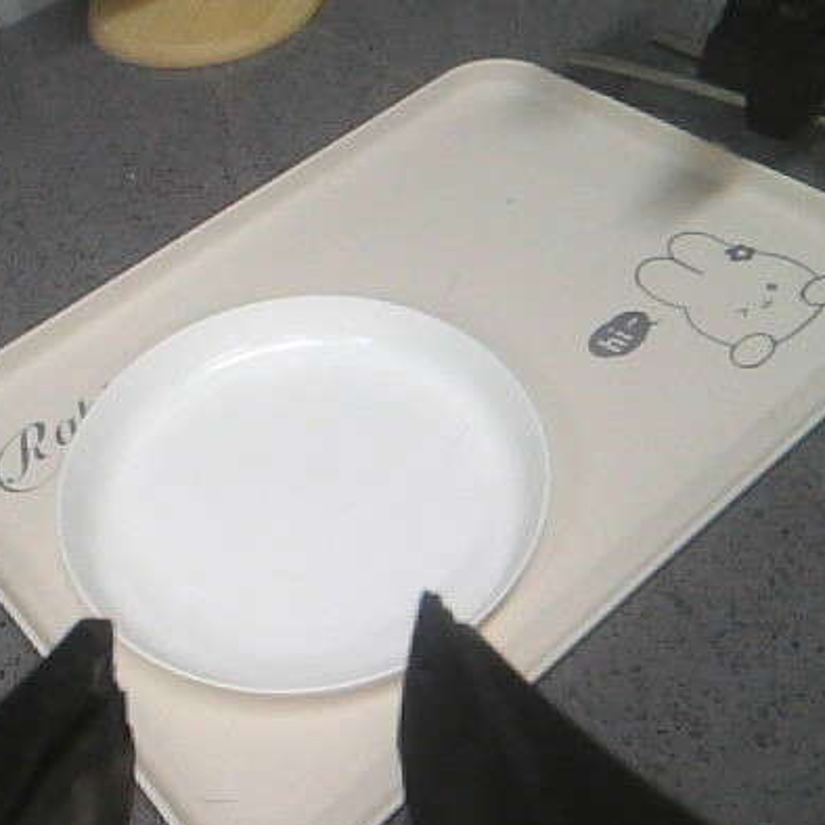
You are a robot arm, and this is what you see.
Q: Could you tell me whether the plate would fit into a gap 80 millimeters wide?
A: no
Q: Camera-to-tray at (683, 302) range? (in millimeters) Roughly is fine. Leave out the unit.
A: 434
